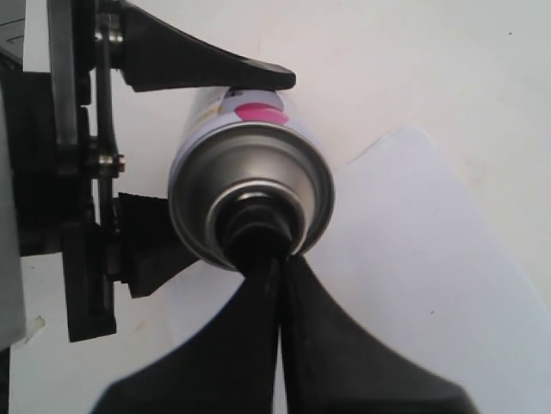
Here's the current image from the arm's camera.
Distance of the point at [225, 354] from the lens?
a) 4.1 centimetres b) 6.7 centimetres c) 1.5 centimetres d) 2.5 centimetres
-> b
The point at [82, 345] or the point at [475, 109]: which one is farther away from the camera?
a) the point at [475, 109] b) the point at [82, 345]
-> b
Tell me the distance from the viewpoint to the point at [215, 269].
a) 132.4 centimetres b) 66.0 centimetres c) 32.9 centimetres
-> c
